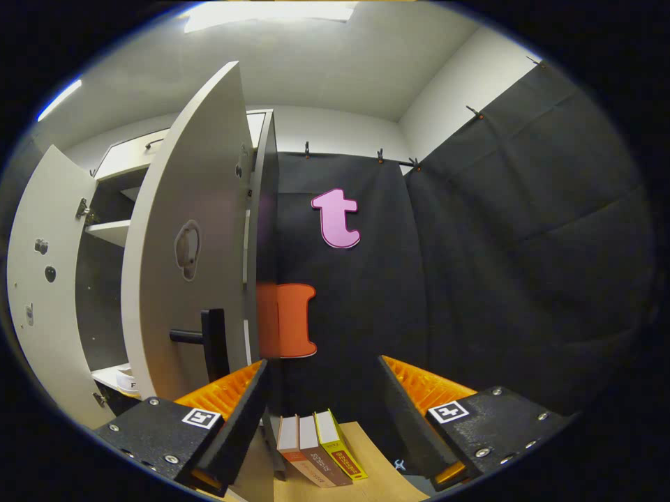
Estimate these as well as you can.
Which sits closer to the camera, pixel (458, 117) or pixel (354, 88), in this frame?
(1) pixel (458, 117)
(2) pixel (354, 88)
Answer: (1)
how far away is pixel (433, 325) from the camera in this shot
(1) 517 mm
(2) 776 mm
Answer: (2)
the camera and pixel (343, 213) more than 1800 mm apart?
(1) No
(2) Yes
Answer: (1)
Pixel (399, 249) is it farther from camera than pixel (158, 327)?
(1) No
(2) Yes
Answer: (2)
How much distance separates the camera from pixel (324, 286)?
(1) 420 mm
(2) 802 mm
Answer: (2)
